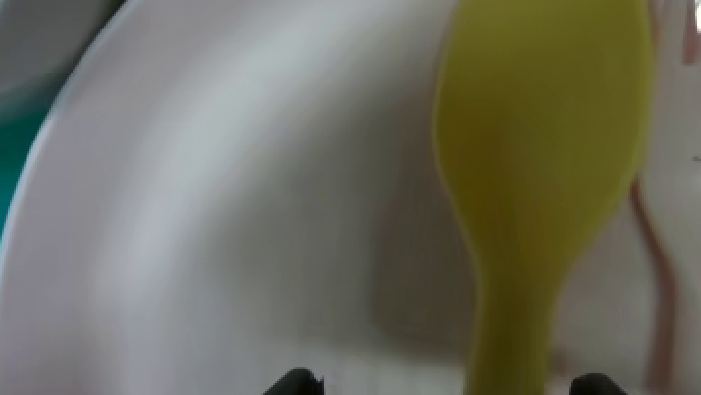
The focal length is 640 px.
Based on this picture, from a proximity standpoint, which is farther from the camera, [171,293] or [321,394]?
[171,293]

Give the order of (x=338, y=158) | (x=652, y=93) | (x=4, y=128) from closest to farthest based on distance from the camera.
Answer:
(x=652, y=93), (x=338, y=158), (x=4, y=128)

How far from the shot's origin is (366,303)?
11.8 centimetres

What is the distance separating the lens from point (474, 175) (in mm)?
100

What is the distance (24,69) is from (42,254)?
0.03 m

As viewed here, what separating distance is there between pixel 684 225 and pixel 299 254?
0.07 meters

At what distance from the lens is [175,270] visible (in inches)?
4.88

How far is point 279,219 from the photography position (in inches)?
4.68

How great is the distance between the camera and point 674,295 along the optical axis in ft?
0.33

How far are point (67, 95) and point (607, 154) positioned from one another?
0.278ft

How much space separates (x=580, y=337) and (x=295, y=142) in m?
0.06

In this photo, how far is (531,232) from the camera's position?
3.90 inches

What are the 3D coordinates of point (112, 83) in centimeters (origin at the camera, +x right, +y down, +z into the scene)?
(-3.7, -1.8, 10.8)

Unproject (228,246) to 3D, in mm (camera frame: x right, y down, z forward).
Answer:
(-22, 9, 122)

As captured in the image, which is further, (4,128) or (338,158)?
(4,128)

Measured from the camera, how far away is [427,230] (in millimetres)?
113

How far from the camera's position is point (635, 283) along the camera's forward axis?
0.10m

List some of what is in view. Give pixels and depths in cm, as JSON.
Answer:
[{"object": "yellow spoon", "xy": [539, 79], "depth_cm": 9.5}]
